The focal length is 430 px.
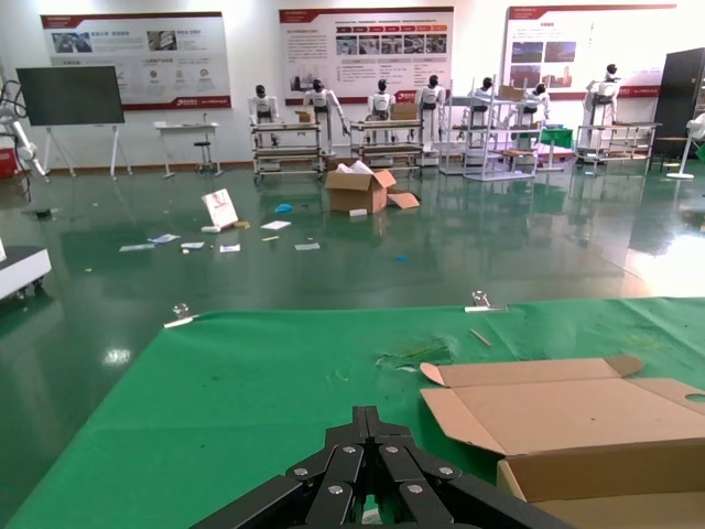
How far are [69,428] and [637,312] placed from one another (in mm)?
1741

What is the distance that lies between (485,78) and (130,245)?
4.732 metres

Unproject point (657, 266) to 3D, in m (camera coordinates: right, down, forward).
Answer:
(2.079, 0.026, 2.891)

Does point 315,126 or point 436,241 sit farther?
point 315,126

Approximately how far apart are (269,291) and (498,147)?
13.648 ft

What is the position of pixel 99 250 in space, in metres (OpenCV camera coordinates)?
(-1.948, -0.091, 3.346)

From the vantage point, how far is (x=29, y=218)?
13.974ft

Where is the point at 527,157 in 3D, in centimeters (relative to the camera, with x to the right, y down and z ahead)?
(234.6, -139.1, 568.6)

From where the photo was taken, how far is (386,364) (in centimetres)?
64.7

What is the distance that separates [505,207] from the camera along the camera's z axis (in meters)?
4.300

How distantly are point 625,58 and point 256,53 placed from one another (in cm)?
486.4

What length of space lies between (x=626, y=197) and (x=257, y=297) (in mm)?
4031

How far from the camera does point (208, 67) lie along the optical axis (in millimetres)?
5473

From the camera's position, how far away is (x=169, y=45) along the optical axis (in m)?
5.357

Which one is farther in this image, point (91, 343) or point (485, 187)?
point (485, 187)

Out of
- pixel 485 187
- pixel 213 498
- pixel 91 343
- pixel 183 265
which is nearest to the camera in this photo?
pixel 213 498

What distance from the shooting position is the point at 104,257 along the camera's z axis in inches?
126.23

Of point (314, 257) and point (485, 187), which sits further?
point (485, 187)

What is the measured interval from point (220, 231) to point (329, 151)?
7.480 ft

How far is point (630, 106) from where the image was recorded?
19.178 feet

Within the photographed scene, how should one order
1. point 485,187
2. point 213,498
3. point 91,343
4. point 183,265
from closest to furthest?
point 213,498, point 91,343, point 183,265, point 485,187

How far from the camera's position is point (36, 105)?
5.378 metres

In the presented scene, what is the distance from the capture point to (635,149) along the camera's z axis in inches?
231.07
